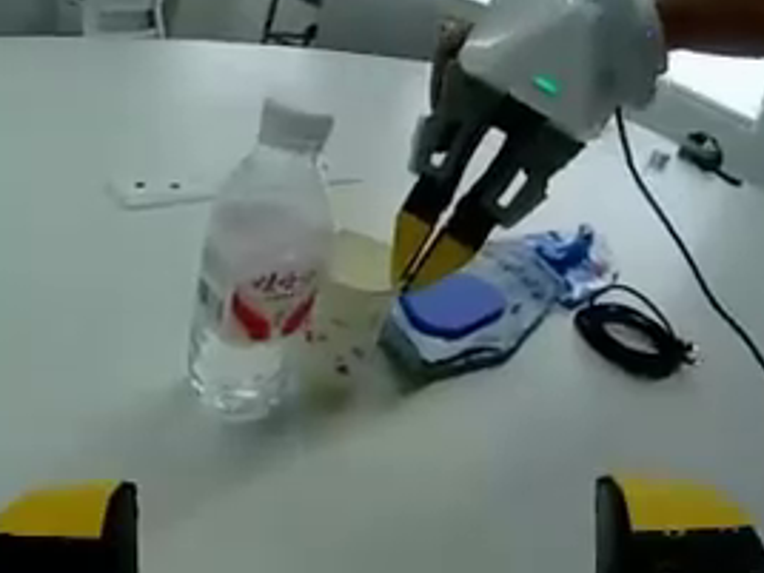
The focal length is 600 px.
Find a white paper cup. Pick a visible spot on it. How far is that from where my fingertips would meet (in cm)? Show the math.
Where the fingertips would meet: at (356, 454), depth ≈ 12.4 cm
White paper cup: at (354, 300), depth ≈ 33.1 cm
Forward = object depth − fingertip depth = 33.1 − 12.4 = 20.7 cm
Right of the fingertips ≈ -0.5 cm
Down from the fingertips ≈ -0.7 cm
Straight-line distance = √(forward² + right² + down²) = √(20.7² + (-0.5)² + (-0.7)²) = 20.7 cm
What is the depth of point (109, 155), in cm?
56.7
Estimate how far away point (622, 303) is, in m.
0.604
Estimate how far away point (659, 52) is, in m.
0.233
